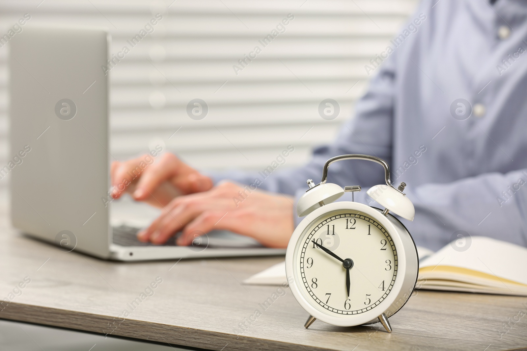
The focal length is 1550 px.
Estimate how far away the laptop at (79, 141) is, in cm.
147.5
